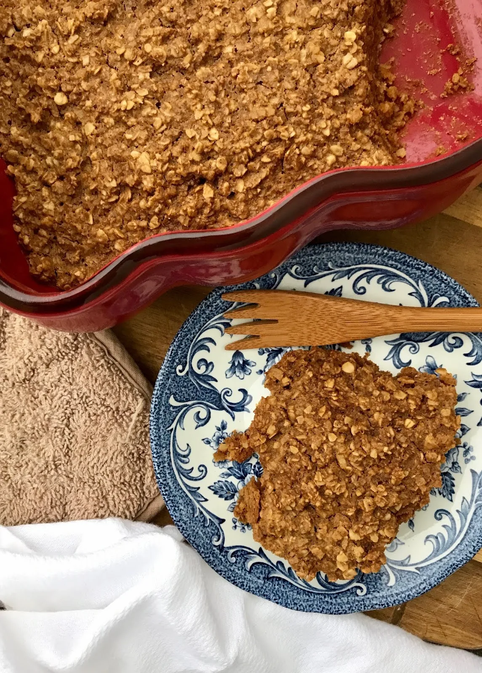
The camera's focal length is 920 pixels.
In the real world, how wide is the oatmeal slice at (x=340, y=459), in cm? 11
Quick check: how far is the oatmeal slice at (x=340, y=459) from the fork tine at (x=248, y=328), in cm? 8
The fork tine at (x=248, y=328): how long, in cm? 3
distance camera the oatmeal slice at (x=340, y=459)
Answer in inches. 17
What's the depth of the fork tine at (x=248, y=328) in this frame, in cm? 45
